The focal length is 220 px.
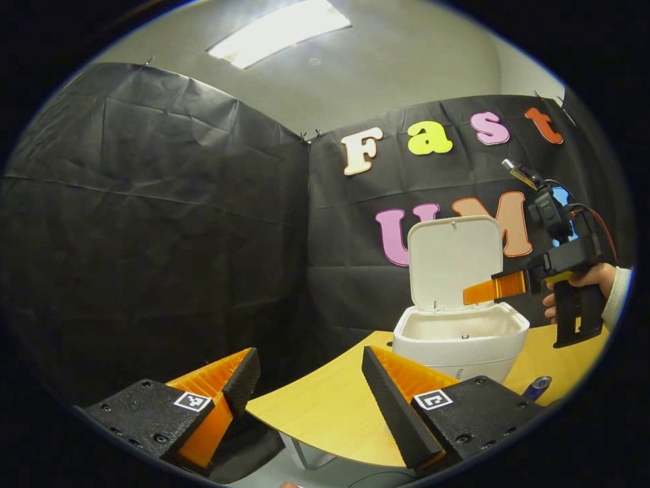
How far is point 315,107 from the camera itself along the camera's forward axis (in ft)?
5.631

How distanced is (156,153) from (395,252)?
3.376ft

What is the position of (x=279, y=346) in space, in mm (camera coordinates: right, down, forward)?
(-203, 543, 875)

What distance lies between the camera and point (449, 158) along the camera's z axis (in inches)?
31.28

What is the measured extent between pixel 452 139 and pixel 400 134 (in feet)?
0.910

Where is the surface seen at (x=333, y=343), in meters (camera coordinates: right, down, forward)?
(0.057, 0.656, 1.127)

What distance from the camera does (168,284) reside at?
0.467m

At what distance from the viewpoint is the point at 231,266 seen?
26.88 inches

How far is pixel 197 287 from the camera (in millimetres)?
551

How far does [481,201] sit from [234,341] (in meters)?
1.155

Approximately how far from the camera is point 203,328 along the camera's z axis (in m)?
0.544

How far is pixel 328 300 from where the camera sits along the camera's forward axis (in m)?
1.148

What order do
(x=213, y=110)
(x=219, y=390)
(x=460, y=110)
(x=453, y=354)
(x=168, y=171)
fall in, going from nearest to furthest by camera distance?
(x=219, y=390) < (x=453, y=354) < (x=168, y=171) < (x=213, y=110) < (x=460, y=110)

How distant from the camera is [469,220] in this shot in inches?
13.29

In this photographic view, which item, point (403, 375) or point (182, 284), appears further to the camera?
point (182, 284)

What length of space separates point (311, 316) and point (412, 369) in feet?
3.750

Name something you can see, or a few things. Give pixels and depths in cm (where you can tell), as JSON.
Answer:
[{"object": "bin", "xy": [458, 342], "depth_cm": 20.6}, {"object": "pale sleeve", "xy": [617, 295]}, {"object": "table", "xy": [325, 413]}]

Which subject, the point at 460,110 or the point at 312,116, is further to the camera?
the point at 312,116
